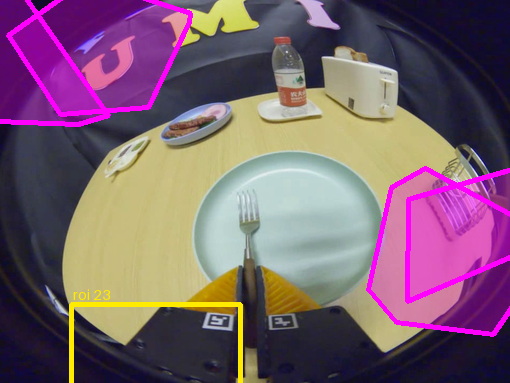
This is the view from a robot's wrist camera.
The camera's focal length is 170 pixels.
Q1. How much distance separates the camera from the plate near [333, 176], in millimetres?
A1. Roughly 212 millimetres

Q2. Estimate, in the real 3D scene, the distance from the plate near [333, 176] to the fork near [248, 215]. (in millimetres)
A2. Roughly 127 millimetres

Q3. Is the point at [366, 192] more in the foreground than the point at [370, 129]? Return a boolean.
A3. True

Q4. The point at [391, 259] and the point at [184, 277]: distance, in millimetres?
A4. Roughly 236 millimetres

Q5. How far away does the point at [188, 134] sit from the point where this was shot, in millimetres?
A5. Roughly 345 millimetres

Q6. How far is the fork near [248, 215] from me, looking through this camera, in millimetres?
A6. Roughly 204 millimetres

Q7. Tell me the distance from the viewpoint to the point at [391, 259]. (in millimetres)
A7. Roughly 124 millimetres

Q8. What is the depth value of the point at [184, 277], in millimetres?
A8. Roughly 166 millimetres

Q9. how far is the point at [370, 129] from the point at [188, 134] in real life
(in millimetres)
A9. Roughly 399 millimetres

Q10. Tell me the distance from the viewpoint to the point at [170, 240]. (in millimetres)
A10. Roughly 208 millimetres

